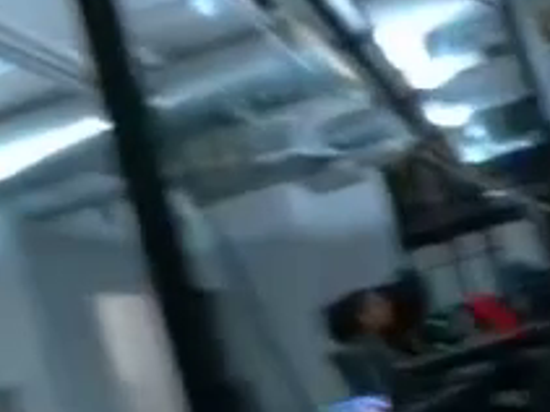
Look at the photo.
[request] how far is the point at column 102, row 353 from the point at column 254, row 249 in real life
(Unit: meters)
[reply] About 0.9 meters apart.
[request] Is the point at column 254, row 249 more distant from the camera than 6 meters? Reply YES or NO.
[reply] NO
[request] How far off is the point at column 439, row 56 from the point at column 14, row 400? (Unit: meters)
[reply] ~2.7 meters
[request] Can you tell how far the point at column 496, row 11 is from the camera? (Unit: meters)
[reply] Looks like 4.3 meters.
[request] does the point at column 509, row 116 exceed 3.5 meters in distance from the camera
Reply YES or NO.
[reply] YES
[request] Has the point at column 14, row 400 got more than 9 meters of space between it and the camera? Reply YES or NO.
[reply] NO
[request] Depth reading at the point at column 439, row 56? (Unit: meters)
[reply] The depth is 4.4 meters.
